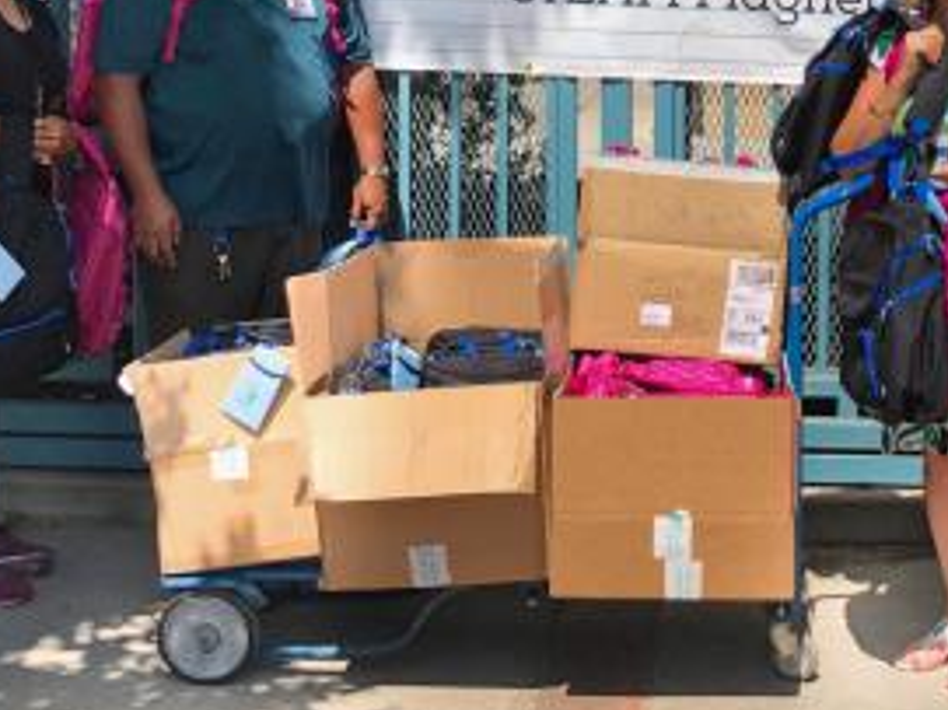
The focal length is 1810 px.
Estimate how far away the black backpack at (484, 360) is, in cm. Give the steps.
Edges: (421, 358), (545, 353)
Actual size ≈ 27.8 cm
Size in the image = √((545 - 421)² + (358 - 353)²) = 124 px
Distance from the camera = focal length · actual size / size in the image = 1810 · 27.8 / 124 = 405.8 cm
